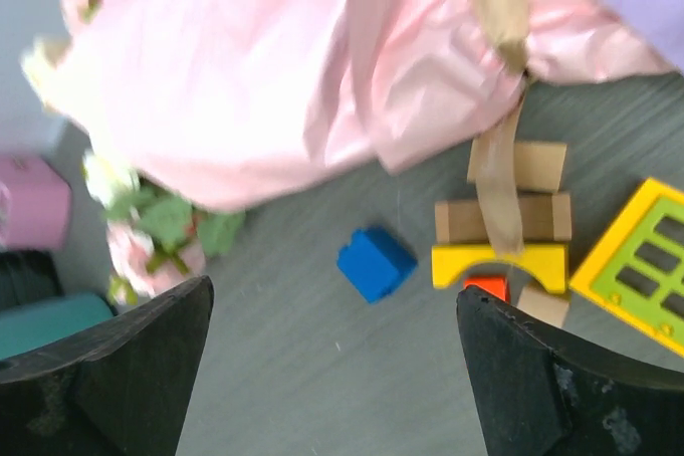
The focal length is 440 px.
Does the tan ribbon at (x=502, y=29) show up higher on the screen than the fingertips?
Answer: Yes
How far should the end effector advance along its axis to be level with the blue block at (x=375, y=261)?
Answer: 9 cm
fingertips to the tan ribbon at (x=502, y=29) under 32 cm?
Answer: Yes
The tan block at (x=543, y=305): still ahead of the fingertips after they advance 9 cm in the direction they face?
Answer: No
